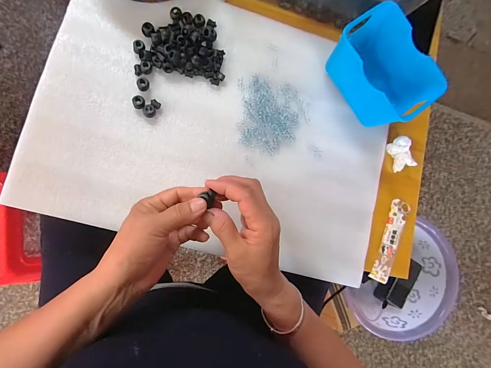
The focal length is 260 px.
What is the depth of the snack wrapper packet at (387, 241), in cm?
41.1
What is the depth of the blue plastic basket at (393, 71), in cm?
38.6
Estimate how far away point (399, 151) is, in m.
0.408
